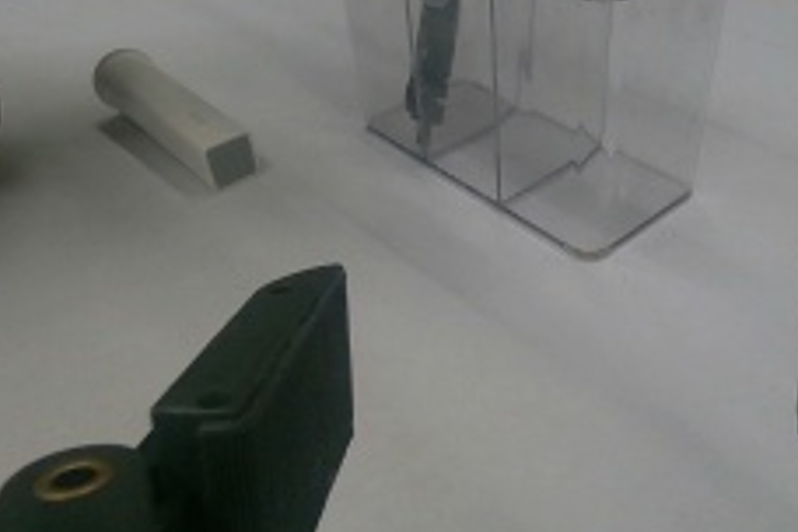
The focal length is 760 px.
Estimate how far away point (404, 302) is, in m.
0.23
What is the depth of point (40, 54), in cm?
37.6
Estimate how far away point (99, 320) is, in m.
0.23
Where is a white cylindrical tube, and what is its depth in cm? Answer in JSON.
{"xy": [183, 124], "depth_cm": 27.9}
